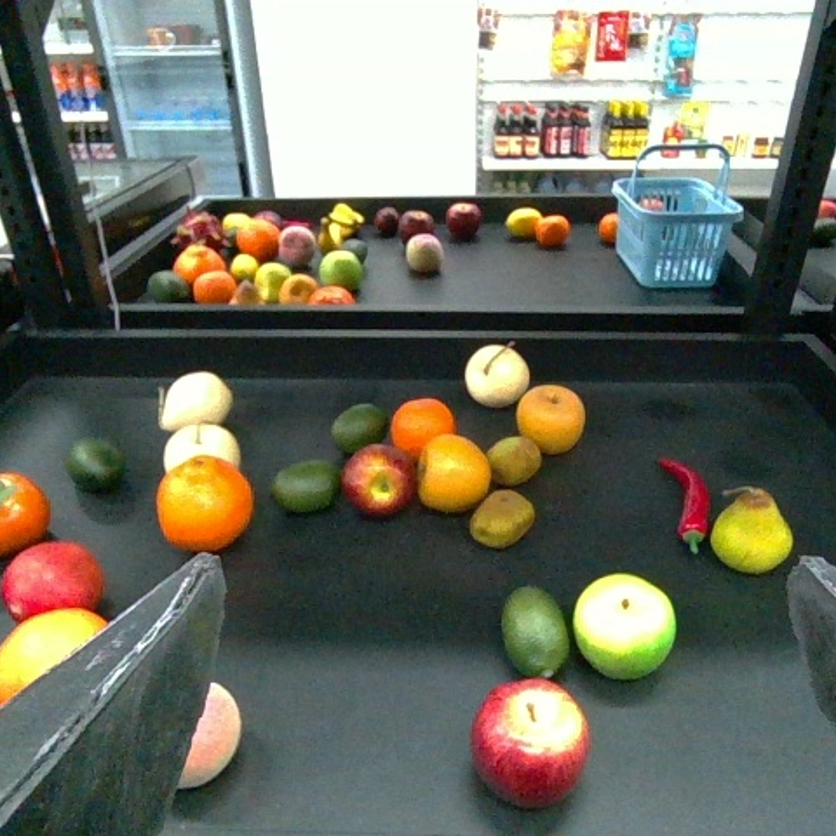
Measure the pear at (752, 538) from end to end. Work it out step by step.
Real size ≈ 8.5 cm
Endpoints: (742, 573), (766, 491)
Size in the image = √((766 − 742)² + (573 − 491)²) = 85 px
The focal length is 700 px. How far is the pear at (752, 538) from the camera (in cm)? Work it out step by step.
Depth = focal length × real size ÷ size in the image = 700 × 8.5 ÷ 85 = 70.0 cm
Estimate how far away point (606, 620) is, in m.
0.57
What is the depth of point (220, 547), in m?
0.71
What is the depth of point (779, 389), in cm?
102.1
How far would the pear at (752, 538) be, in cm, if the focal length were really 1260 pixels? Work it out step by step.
Depth = focal length × real size ÷ size in the image = 1260 × 8.5 ÷ 85 = 126.0 cm
